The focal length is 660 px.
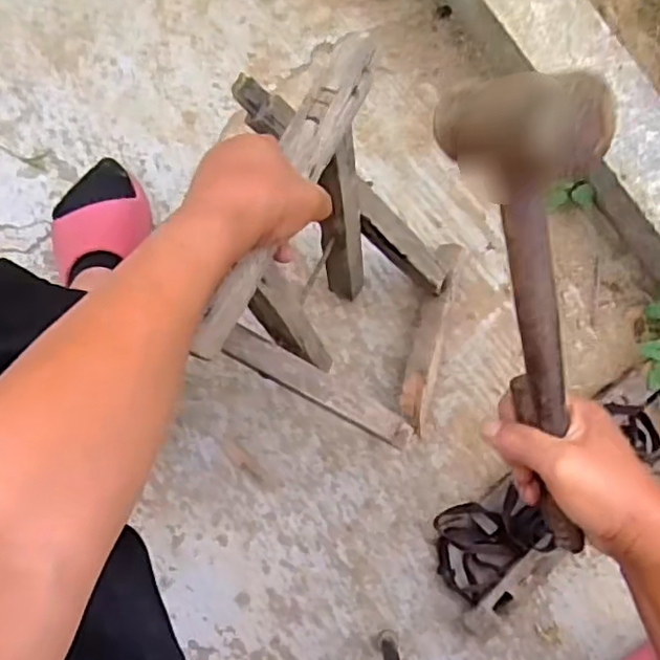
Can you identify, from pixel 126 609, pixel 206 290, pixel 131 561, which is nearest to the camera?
pixel 206 290

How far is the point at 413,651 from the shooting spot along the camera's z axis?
679 mm

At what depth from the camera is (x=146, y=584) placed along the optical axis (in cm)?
43.1

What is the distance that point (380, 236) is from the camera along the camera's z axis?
58.6 cm

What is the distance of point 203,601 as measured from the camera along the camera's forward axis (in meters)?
0.670

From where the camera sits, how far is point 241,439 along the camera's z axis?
67.8cm

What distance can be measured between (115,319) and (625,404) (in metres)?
0.544

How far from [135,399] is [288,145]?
228 mm

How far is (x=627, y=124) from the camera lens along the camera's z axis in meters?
0.605

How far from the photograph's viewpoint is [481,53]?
670 mm

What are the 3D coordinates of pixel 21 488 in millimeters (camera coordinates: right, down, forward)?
(-96, 49, 205)

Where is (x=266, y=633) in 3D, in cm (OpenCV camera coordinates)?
(-6.5, 30.9, 67.7)

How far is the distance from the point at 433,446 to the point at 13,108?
0.554m

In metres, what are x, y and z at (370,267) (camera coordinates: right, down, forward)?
(0.041, -0.064, 0.679)

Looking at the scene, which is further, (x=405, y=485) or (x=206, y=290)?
(x=405, y=485)

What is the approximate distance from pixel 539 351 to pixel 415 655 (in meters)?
0.451

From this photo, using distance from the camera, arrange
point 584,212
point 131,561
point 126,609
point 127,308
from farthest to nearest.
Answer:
point 584,212 > point 131,561 > point 126,609 > point 127,308

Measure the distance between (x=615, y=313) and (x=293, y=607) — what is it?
1.450 ft

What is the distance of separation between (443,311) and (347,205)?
17.0 cm

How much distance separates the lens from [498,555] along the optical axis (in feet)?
2.170

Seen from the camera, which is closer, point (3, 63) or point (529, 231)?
point (529, 231)

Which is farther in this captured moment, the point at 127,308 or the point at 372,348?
the point at 372,348

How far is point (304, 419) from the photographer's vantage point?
2.230 feet
